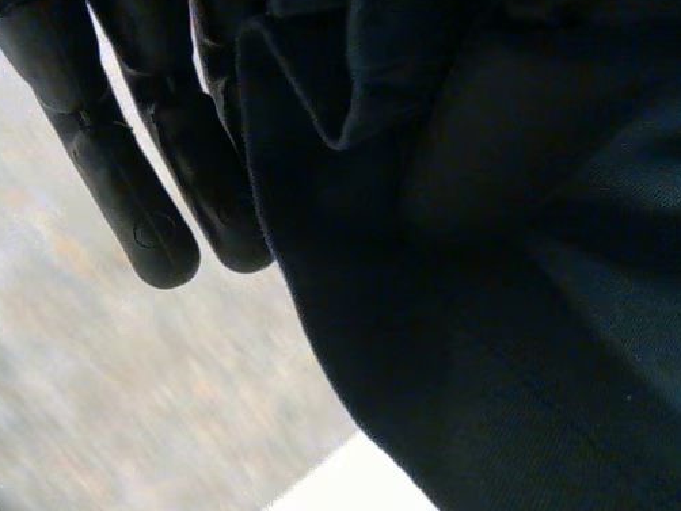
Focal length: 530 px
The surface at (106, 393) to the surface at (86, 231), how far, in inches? I get 8.3 inches.
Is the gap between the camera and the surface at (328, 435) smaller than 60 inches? Yes
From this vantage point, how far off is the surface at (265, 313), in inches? Around 28.4 inches.
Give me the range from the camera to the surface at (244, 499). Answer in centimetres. It's 71.3 centimetres away.
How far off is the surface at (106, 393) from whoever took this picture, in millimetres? That's 663 millimetres.
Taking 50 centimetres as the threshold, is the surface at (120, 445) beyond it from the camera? Yes
